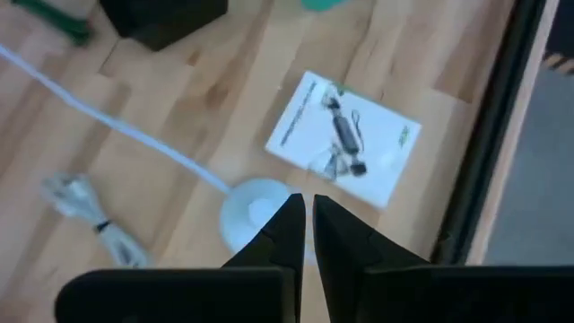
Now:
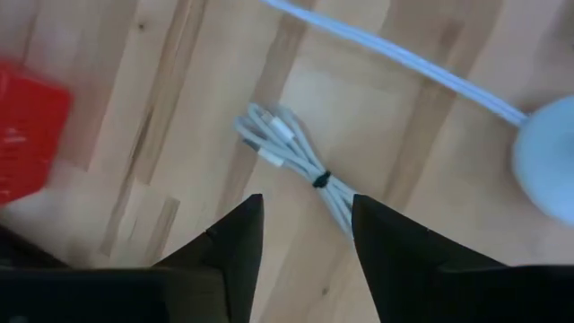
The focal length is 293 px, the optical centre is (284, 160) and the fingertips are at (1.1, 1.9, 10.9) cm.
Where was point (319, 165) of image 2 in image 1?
[102, 216]
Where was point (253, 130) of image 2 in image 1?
[54, 191]
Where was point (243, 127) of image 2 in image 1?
[47, 189]
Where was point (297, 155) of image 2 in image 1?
[85, 209]
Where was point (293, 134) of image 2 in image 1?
[87, 194]
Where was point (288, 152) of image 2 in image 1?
[78, 206]
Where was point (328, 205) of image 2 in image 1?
[107, 247]
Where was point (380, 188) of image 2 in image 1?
[150, 233]
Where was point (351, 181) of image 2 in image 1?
[130, 228]
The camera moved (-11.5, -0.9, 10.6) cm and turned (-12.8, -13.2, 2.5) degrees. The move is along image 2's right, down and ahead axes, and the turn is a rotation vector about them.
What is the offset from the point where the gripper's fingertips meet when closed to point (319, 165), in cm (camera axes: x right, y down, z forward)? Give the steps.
In image 1: (102, 216)
Lens distortion: small
With the camera's turn undone = (102, 216) rotated by (12.8, 13.2, -2.5) degrees = (188, 153)
Parallax in x = 188 - 319 = -131 px
Pixels from centre = 188 - 284 = -96 px
Depth = (focal length * move right - pixels from centre * move ahead) / parallax = (293 * (-11.5) - (-96) * 10.6) / (-131) = (-3369.5 - (-1017.6)) / (-131) = -2351.9 / (-131) = 18.0 cm
Right of the camera = (x - centre x) * depth / focal length = (319 - 284) * 18.0 / 293 = 2.2 cm
Down from the camera = (y - centre y) * depth / focal length = (165 - 160) * 18.0 / 293 = 0.3 cm
Offset = (right, down, depth) - fingertips = (2.2, 0.3, 18.0) - (1.1, 1.9, 10.9) = (1.1, -1.6, 7.1) cm
Would the fingertips close on that exact spot? no
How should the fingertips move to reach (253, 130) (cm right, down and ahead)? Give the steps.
In image 1: (54, 191)
Lens distortion: small
With the camera's turn undone = (54, 191) rotated by (12.8, 13.2, -2.5) degrees = (148, 133)
Parallax in x = 148 - 253 = -105 px
Pixels from centre = 148 - 284 = -136 px
Depth = (focal length * move right - pixels from centre * move ahead) / parallax = (293 * (-11.5) - (-136) * 10.6) / (-105) = (-3369.5 - (-1441.6)) / (-105) = -1927.9 / (-105) = 18.4 cm
Right of the camera = (x - centre x) * depth / focal length = (253 - 284) * 18.4 / 293 = -1.9 cm
Down from the camera = (y - centre y) * depth / focal length = (130 - 160) * 18.4 / 293 = -1.9 cm
Offset = (right, down, depth) - fingertips = (-1.9, -1.9, 18.4) - (1.1, 1.9, 10.9) = (-3.0, -3.8, 7.5) cm
Would the fingertips close on that exact spot? no
